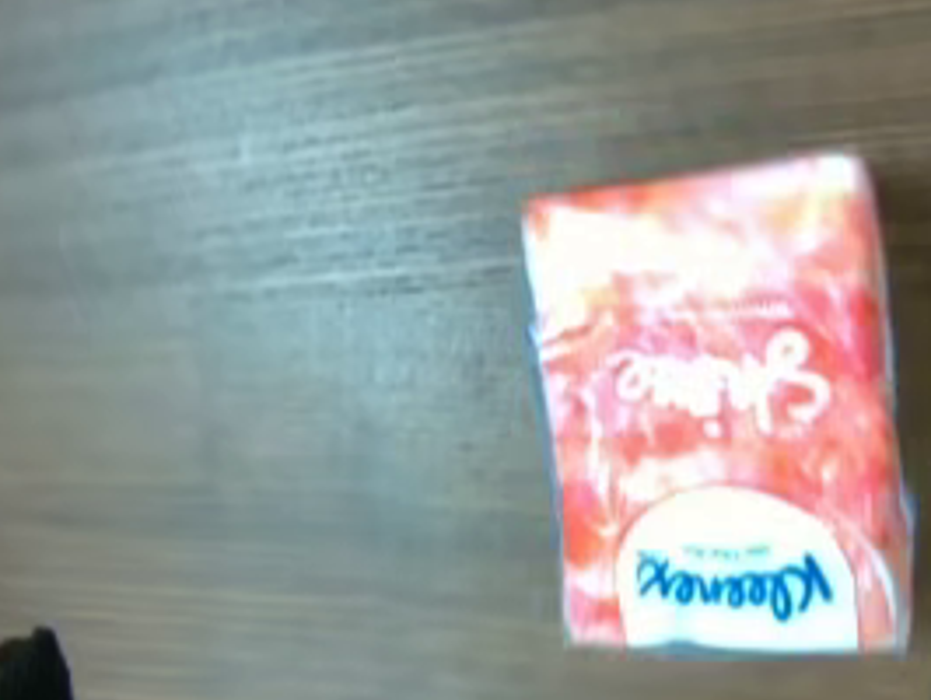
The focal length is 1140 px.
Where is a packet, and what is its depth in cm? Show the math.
Location: (705, 271)
Endpoints: (694, 176), (747, 652)
Span in pixels = √((747 - 694)² + (652 - 176)²) = 479 px
Real span ≈ 7.3 cm
Depth = focal length × real span / span in pixels = 1140 × 7.3 / 479 = 17.4 cm
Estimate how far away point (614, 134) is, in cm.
20.8
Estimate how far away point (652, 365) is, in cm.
17.5
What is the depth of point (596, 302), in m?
0.178
